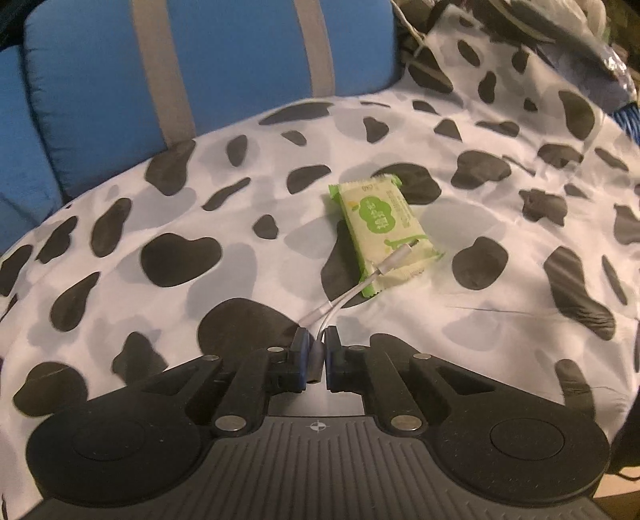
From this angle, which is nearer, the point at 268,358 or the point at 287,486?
the point at 287,486

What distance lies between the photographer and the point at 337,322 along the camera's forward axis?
7.25 inches

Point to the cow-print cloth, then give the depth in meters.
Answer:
(199,208), 0.271 meters

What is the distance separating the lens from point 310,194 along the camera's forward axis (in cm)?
27.3

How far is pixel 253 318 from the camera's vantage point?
7.54 inches

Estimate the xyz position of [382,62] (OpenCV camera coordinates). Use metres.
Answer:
(0.108, -0.345, 0.407)

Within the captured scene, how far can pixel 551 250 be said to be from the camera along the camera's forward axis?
0.198m

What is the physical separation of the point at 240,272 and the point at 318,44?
0.353 metres

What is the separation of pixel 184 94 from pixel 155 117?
0.045 metres

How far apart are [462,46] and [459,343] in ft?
1.599

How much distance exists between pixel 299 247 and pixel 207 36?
11.89 inches

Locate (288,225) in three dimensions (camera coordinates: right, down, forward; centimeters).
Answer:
(-2.5, -3.5, 24.8)

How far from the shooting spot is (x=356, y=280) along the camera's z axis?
0.205 m

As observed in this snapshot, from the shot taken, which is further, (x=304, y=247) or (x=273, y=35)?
(x=273, y=35)

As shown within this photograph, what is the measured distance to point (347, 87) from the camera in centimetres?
40.6

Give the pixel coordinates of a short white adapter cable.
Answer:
(352, 288)

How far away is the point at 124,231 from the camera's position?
0.832 ft

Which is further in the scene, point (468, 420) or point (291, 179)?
point (291, 179)

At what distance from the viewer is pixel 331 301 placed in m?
0.195
